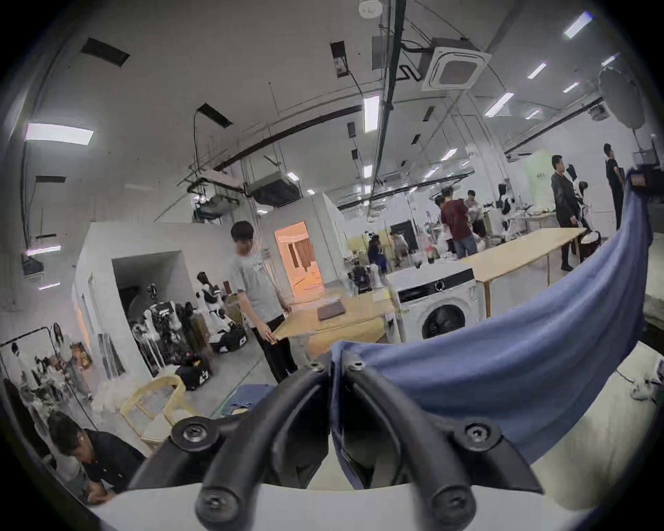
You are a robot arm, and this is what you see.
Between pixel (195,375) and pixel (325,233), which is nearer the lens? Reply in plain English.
It looks like pixel (195,375) is nearer.
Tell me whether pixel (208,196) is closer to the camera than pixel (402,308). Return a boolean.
false
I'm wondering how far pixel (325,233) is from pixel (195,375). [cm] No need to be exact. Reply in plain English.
Estimated: 516 cm.
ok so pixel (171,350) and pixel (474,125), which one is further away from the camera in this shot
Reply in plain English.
That would be pixel (474,125).
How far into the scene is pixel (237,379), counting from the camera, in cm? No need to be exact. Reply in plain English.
Somewhere near 211 cm.
